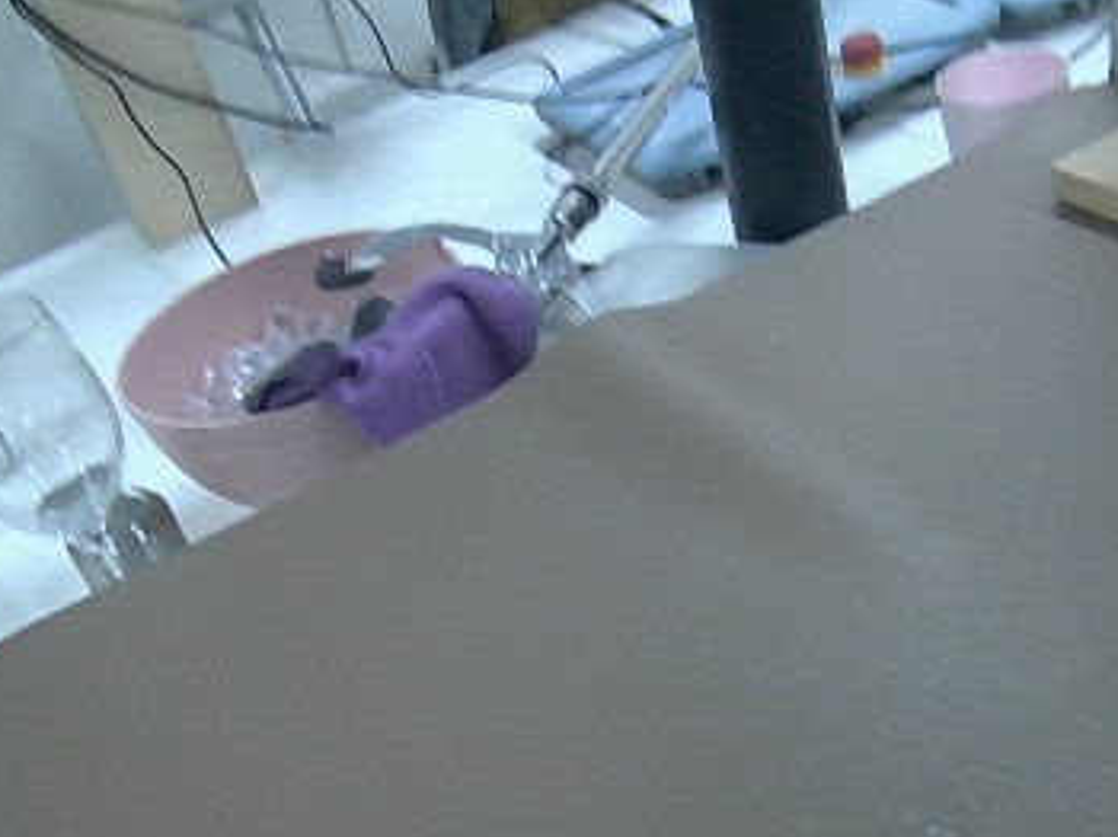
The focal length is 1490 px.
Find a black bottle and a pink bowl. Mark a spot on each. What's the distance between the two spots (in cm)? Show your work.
Black bottle: at (761, 55), depth ≈ 80.7 cm
Pink bowl: at (279, 452), depth ≈ 73.8 cm
Difference across the image ≈ 33.2 cm
Depth difference = 80.7 - 73.8 = 6.9 cm
Distance = sqrt(difference across the image^2 + depth difference^2) = sqrt(33.2^2 + 6.9^2) = 33.9 cm
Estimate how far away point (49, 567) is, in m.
0.835
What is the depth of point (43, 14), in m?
1.060
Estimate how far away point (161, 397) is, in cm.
82.1
